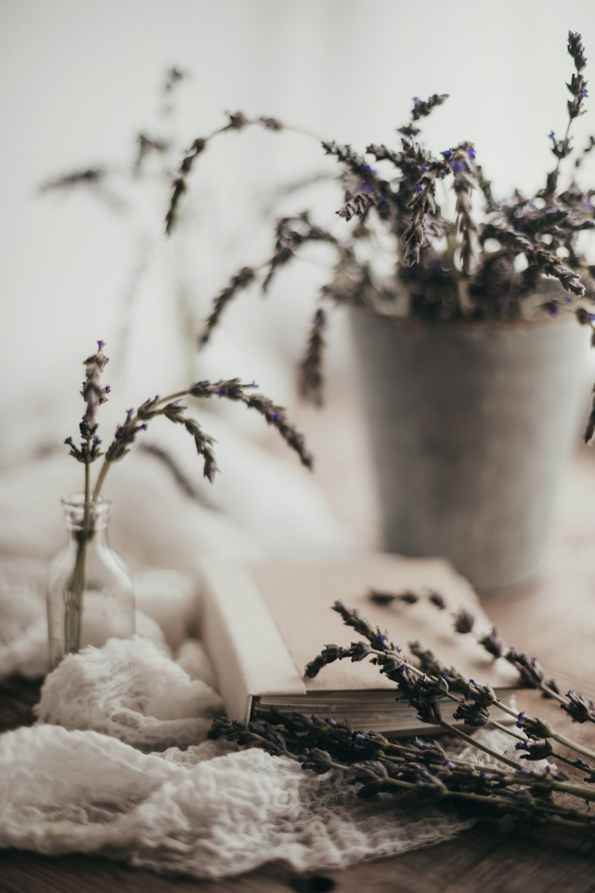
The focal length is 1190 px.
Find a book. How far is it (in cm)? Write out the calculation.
Position in the image: (305, 621)
Edges: (203, 630), (514, 670)
Apparent size = sqrt((514 - 203)^2 + (670 - 630)^2) = 314 px
True size: about 15.7 cm
Depth = focal length * true size / apparent size = 1190 * 15.7 / 314 = 59.5 cm
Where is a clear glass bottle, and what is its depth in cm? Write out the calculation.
Position in the image: (88, 585)
Edges: (81, 648), (90, 503)
Apparent size = sqrt((90 - 81)^2 + (648 - 503)^2) = 145 px
True size: about 7.0 cm
Depth = focal length * true size / apparent size = 1190 * 7.0 / 145 = 57.4 cm
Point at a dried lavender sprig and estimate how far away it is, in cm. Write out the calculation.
Position in the image: (194, 428)
Edges: (116, 432), (285, 412)
Apparent size = sqrt((285 - 116)^2 + (432 - 412)^2) = 170 px
True size: about 7.9 cm
Depth = focal length * true size / apparent size = 1190 * 7.9 / 170 = 55.3 cm
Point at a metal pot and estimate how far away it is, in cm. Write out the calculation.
Position in the image: (471, 435)
Edges: (463, 322), (482, 587)
Apparent size = sqrt((482 - 463)^2 + (587 - 322)^2) = 266 px
True size: about 15.8 cm
Depth = focal length * true size / apparent size = 1190 * 15.8 / 266 = 70.7 cm
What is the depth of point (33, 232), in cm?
88.5
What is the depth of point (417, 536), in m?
0.74
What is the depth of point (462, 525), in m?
0.72
